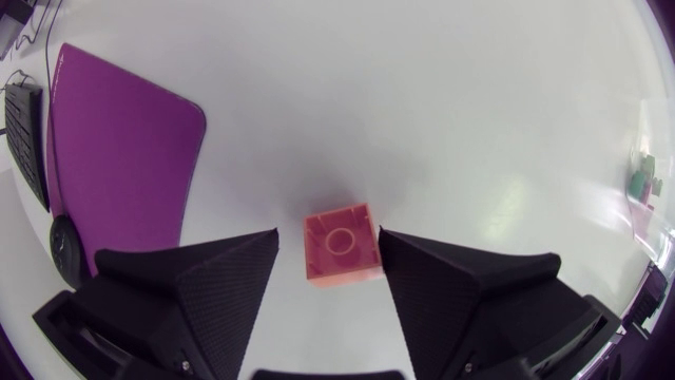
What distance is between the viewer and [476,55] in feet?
0.322

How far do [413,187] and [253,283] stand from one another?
8.9 centimetres

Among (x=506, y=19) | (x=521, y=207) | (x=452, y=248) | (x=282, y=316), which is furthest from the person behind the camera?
(x=282, y=316)

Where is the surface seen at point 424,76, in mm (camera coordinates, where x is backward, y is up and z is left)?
(-104, 47, -48)

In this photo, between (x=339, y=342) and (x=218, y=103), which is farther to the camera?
(x=339, y=342)

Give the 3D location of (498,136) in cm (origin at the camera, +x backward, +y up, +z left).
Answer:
(-10.8, 2.0, -9.5)

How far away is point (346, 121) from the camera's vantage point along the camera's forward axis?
112 millimetres

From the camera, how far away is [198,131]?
0.115m

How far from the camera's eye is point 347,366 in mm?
163

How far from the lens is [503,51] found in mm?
95

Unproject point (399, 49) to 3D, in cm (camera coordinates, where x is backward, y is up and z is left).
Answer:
(-10.2, 6.0, -3.5)

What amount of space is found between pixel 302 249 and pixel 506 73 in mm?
156

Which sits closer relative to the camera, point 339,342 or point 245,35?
point 245,35

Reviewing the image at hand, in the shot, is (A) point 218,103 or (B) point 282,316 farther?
(B) point 282,316

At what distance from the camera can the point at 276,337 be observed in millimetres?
155

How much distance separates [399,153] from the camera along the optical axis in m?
0.114

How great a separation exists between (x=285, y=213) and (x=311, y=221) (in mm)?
25

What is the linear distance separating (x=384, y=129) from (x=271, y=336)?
0.174m

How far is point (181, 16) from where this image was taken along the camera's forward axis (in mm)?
101

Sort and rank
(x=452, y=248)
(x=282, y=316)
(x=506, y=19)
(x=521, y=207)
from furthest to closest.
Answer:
(x=282, y=316) > (x=521, y=207) > (x=506, y=19) > (x=452, y=248)

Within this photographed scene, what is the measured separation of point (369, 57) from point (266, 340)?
0.213m

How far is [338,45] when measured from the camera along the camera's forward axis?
10.3 centimetres
